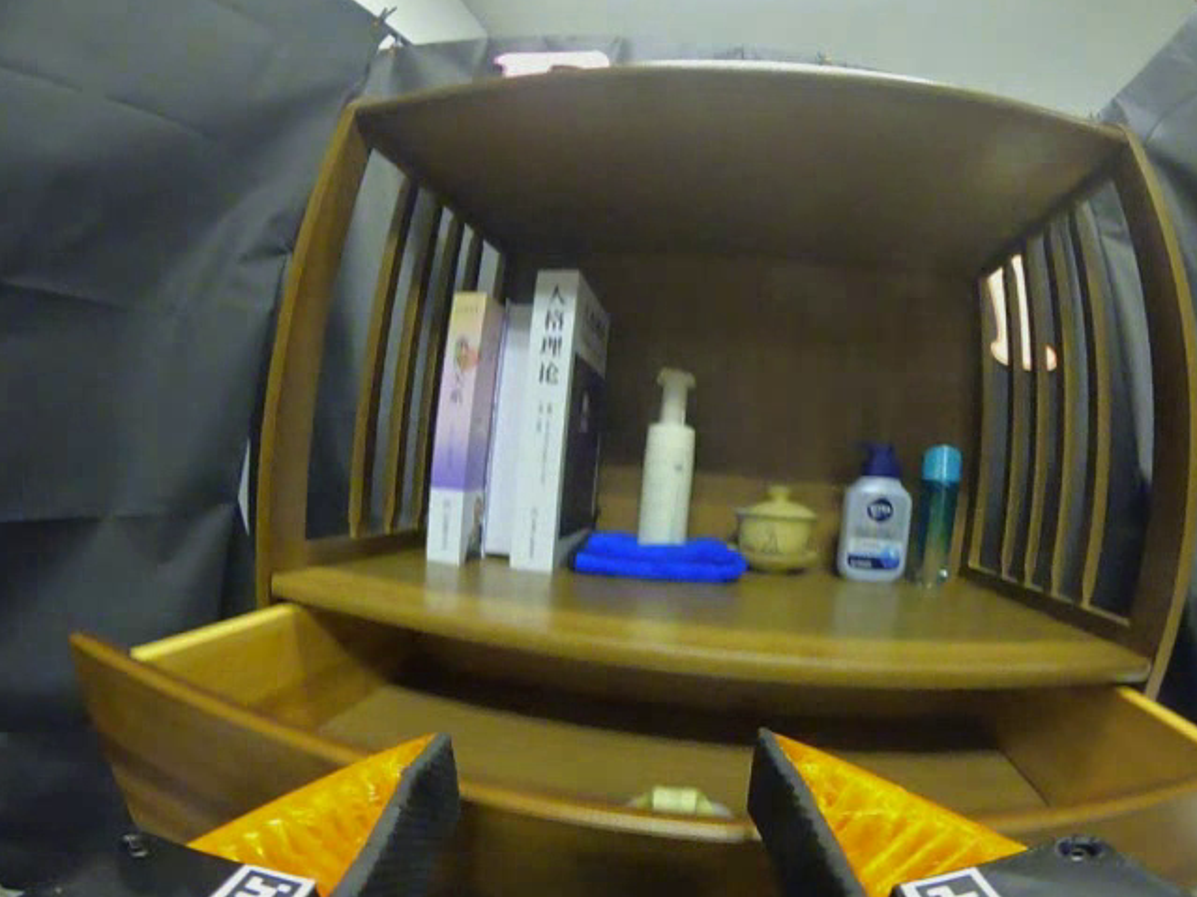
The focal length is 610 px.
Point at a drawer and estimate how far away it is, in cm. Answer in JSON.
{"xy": [261, 699], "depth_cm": 30.0}
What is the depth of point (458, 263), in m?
0.552
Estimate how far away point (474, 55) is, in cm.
111.6
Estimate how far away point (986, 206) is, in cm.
39.2
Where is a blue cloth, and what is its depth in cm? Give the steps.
Pixel: (611, 555)
Edge pixels: (578, 551), (744, 563)
Size in the image = √((744 − 578)² + (563 − 551)²) = 166 px
Actual size ≈ 13.1 cm
Distance from the camera = focal length × actual size / size in the image = 610 × 13.1 / 166 = 48.1 cm
